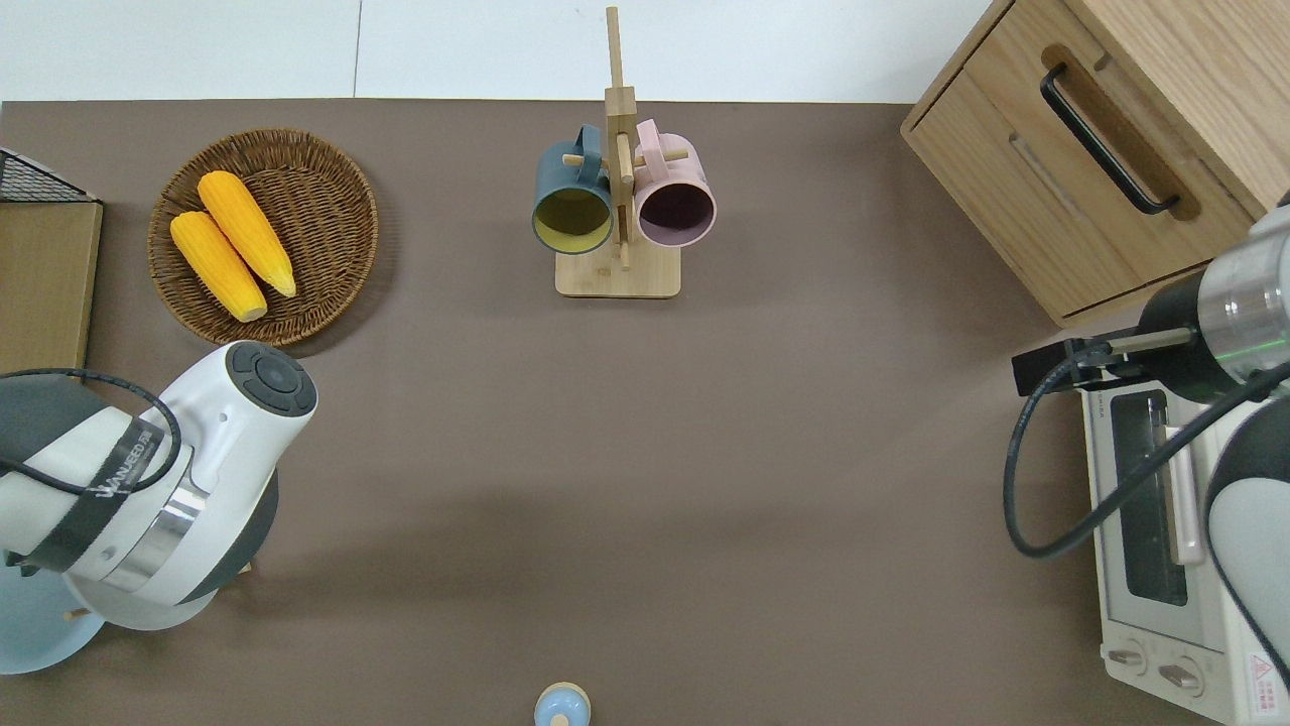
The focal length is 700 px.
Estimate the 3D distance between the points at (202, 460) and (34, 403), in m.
0.090
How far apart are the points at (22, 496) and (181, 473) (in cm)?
7.7
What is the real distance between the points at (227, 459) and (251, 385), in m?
0.050
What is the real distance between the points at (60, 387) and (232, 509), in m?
0.118
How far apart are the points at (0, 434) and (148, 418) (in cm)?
12.2
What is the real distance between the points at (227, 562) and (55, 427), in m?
0.124
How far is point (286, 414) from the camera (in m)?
0.483
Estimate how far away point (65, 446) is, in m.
0.396
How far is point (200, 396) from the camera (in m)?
0.469
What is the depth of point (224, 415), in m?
0.460
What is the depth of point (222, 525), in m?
0.444
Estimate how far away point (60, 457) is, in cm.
39.3
